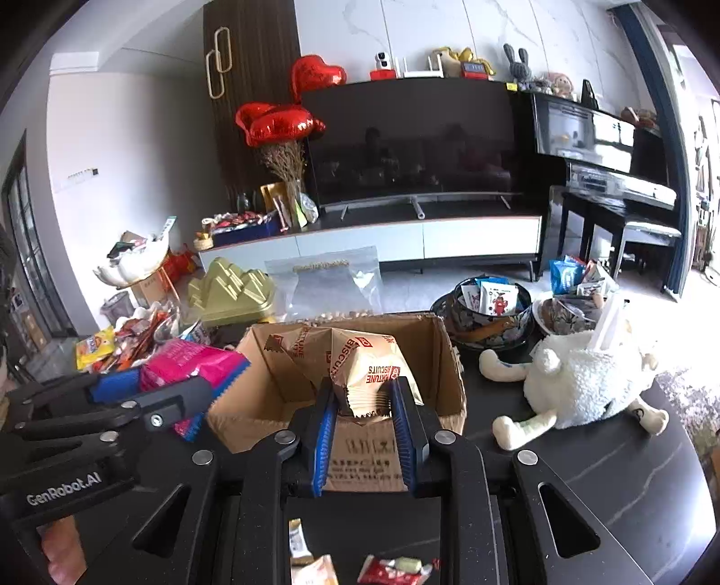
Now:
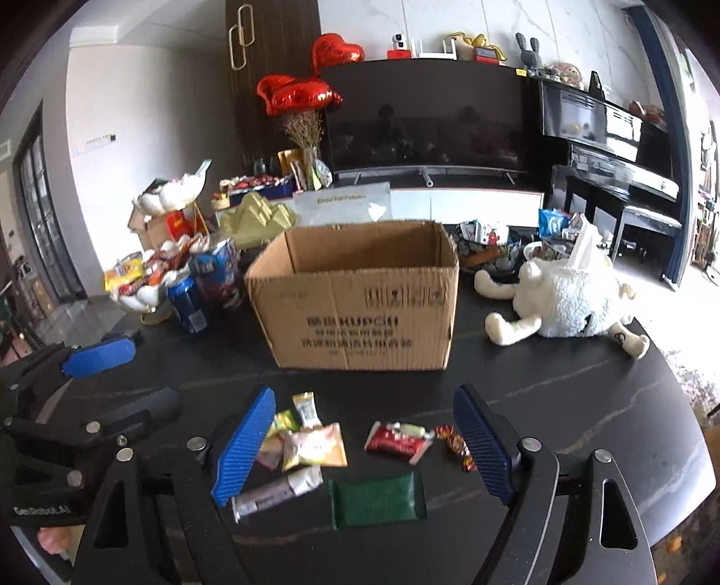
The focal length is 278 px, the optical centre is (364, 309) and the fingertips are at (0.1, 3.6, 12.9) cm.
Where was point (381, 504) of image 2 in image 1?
out of view
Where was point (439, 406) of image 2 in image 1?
[438, 533]
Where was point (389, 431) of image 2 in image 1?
[382, 569]
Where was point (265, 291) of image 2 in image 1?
[228, 430]
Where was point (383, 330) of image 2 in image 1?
[372, 469]
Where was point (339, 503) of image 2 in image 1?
out of view
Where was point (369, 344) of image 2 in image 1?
[356, 477]
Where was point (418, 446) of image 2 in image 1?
[414, 581]
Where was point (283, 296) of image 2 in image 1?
[249, 437]
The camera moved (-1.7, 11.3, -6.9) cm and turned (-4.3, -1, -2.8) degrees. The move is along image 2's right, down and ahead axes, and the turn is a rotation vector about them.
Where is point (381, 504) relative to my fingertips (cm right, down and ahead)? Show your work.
In image 1: out of view, so can't triangulate
Estimated depth ≈ 21.3 cm
Right of the camera ≈ 1.6 cm
Down from the camera ≈ 18.2 cm
From the fingertips = (right, down, depth) - fingertips = (1.6, 18.2, 21.3) - (0.1, 3.6, 12.9) = (1.5, 14.6, 8.4) cm
Would closing now pinch that exact spot? no
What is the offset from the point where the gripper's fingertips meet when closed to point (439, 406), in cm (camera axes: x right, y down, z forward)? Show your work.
In image 1: (438, 533)
Lens distortion: too large to triangulate
Estimated depth ≈ 30.7 cm
Right of the camera ≈ 8.9 cm
Down from the camera ≈ 11.5 cm
From the fingertips = (right, down, depth) - fingertips = (8.9, 11.5, 30.7) - (0.1, 3.6, 12.9) = (8.8, 7.9, 17.8) cm
Would closing now pinch that exact spot? no
